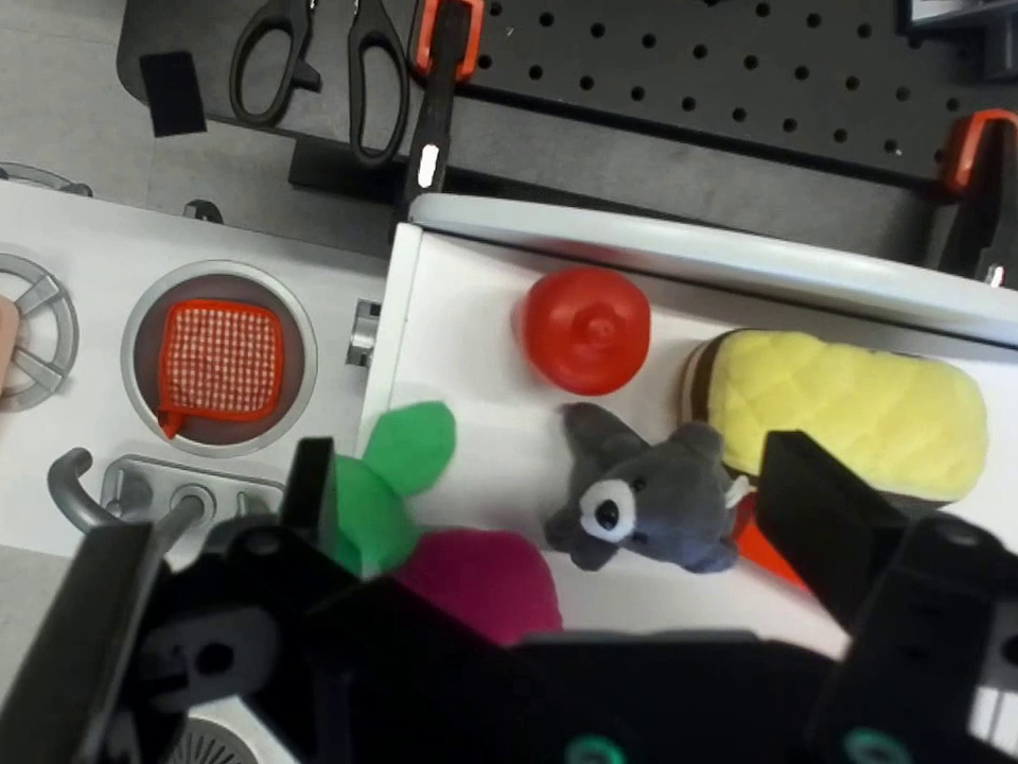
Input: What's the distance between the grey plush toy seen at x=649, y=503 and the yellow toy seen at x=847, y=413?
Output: Approximately 63 mm.
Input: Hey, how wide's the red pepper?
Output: Something like 38 mm.
